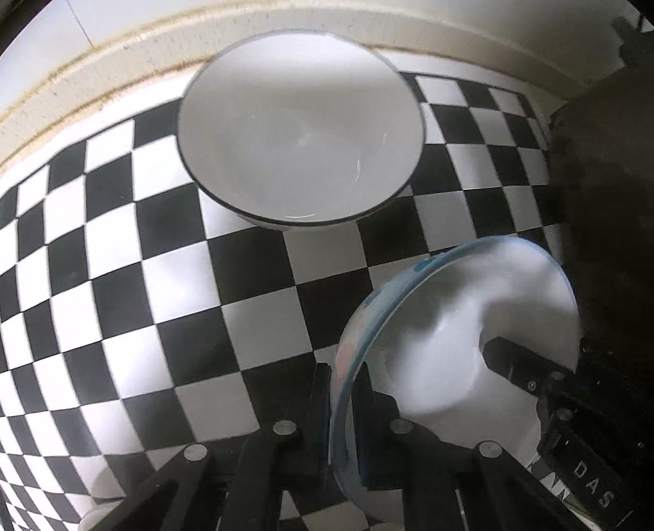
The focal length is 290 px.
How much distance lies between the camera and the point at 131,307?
0.17m

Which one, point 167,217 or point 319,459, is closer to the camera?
point 319,459

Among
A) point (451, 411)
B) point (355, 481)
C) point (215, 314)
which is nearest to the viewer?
point (355, 481)

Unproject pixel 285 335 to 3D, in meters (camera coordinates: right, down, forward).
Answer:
(-0.028, 0.046, 0.185)

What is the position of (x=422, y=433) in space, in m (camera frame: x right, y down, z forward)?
(0.027, 0.048, 0.069)

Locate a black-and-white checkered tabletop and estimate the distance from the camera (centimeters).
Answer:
(115, 258), 16.8 centimeters

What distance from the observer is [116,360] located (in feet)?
0.52

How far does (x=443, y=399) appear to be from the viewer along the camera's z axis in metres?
0.15

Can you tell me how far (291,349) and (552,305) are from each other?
16.1cm

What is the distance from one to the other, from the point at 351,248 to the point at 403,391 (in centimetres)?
10.0

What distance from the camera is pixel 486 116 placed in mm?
239

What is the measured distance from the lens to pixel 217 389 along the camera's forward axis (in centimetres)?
17.2

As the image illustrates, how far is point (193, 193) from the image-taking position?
0.18 metres

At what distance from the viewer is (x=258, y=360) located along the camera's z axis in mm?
180

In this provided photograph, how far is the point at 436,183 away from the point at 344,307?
125mm

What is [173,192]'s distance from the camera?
18.0 cm

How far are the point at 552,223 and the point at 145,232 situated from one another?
0.37 metres

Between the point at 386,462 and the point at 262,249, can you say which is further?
the point at 262,249
